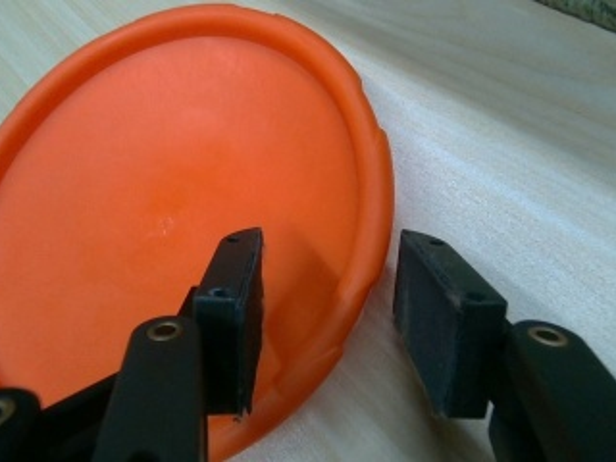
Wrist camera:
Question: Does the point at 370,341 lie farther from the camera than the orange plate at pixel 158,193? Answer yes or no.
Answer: no

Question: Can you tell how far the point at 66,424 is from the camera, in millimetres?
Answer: Somewhere near 59 mm.

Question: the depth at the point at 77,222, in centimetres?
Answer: I'd say 14.2 cm.

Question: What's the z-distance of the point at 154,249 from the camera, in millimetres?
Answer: 136 mm from the camera.

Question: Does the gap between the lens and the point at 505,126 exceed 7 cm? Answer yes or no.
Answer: yes

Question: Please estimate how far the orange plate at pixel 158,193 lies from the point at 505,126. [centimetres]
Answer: Around 11.2 cm, point to point.

